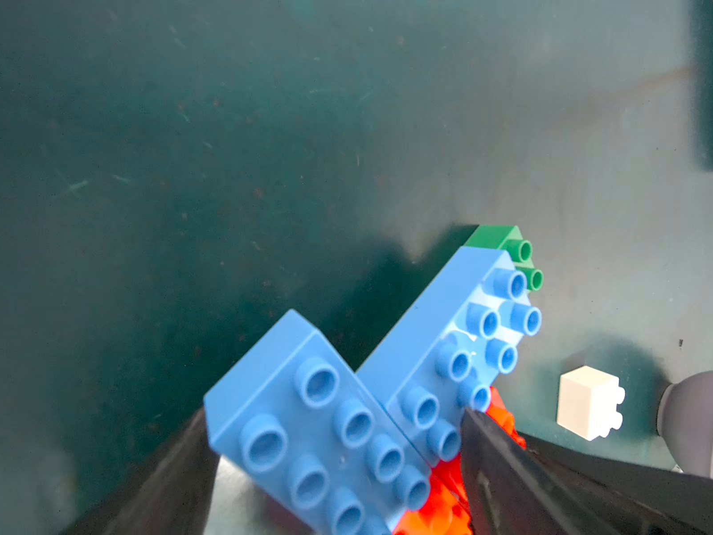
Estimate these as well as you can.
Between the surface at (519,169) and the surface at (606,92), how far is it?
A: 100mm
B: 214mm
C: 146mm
A

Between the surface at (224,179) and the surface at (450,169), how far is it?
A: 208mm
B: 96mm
B

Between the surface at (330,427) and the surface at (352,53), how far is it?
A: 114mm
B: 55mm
A

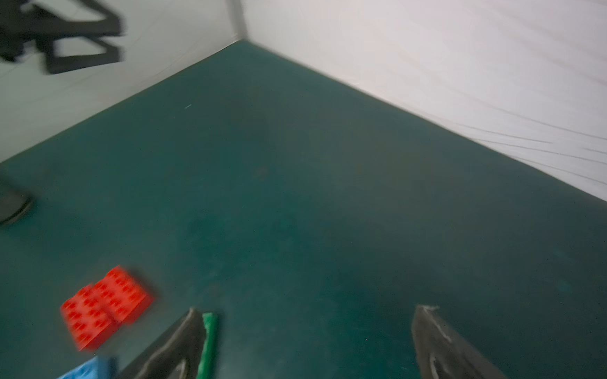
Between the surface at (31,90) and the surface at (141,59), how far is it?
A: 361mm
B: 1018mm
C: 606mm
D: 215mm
D

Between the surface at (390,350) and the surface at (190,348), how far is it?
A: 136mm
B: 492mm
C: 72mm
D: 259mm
D

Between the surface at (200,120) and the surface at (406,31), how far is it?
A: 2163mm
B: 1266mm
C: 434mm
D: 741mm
C

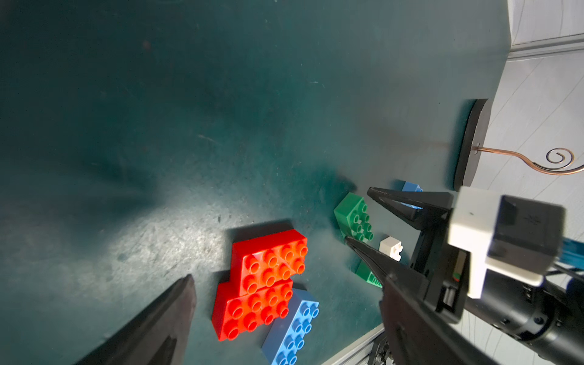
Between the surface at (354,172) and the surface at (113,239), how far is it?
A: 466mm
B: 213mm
B

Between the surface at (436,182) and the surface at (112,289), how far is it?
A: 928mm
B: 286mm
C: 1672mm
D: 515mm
D

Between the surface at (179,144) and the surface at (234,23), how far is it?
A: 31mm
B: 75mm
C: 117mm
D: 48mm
B

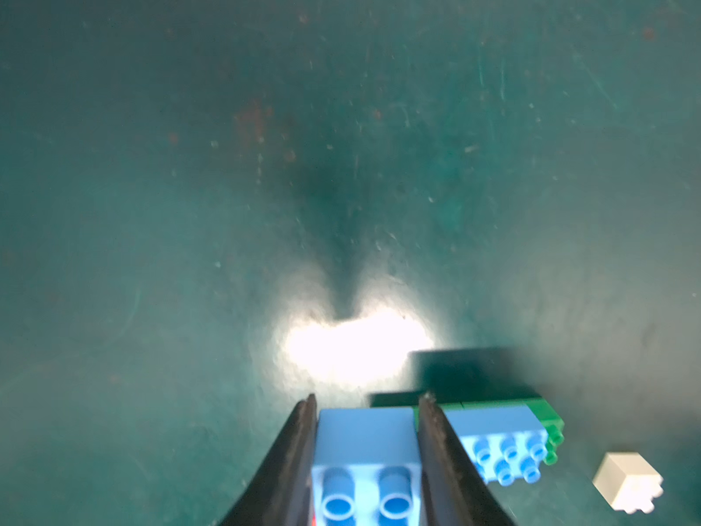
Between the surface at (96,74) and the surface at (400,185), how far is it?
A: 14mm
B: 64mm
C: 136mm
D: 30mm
C

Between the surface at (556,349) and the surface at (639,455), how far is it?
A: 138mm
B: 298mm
A

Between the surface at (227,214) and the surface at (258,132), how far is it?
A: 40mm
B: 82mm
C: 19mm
A

